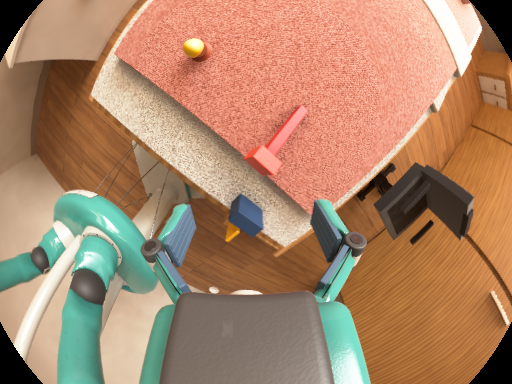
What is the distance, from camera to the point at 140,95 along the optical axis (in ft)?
1.159

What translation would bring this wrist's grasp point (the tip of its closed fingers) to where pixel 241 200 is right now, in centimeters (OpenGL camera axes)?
(-3.8, -0.6, -34.6)

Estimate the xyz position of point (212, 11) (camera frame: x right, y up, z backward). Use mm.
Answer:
(-101, 418, -234)

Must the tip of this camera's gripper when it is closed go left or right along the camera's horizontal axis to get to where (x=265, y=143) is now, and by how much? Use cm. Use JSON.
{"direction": "right", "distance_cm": 2.6}

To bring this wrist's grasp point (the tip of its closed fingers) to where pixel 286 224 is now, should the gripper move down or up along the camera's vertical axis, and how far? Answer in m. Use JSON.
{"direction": "down", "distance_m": 0.093}

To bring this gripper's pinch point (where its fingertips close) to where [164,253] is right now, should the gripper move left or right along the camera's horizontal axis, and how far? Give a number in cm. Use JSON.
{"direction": "left", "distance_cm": 5.0}

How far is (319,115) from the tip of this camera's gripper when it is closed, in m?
0.347

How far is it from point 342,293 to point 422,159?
173.3cm

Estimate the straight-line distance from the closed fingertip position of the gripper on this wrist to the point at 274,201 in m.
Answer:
0.397

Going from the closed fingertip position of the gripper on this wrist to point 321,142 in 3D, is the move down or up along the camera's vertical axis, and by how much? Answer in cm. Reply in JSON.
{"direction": "up", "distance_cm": 14.3}

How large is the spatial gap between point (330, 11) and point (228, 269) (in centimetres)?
221.2

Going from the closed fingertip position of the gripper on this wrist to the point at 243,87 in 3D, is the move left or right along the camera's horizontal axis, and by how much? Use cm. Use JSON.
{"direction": "left", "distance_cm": 2.5}

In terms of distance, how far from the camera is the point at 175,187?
1.101 meters

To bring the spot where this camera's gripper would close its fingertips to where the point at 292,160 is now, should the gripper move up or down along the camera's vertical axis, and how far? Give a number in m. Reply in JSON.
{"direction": "up", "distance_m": 0.098}

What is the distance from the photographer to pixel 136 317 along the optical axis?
1247 mm

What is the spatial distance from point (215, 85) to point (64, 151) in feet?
7.495

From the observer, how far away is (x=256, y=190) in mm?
508

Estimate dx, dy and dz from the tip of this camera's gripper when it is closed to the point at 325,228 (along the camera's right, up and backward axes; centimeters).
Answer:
(5.0, -0.7, 2.7)

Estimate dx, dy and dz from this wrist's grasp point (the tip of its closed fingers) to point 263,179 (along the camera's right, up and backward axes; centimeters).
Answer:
(2.4, 5.3, -35.6)

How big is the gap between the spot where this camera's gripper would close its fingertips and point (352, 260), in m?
0.081
